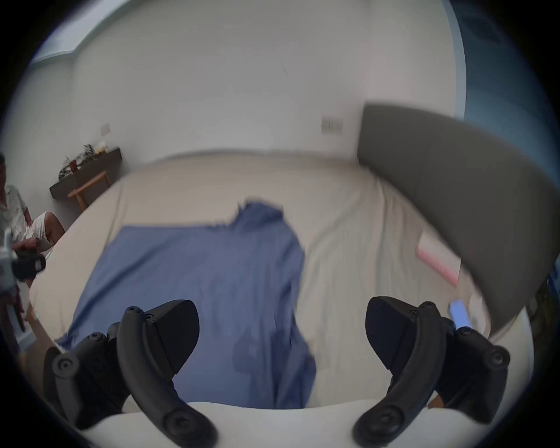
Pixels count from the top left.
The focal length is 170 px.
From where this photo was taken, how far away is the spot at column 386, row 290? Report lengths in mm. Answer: about 345 mm
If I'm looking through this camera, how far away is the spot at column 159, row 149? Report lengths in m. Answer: about 1.137 m
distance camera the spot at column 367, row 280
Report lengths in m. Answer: about 0.374 m
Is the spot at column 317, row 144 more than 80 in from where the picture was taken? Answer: no
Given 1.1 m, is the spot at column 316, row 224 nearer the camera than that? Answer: yes
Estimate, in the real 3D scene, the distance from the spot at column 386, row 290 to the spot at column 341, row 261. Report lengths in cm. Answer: about 14.6 cm
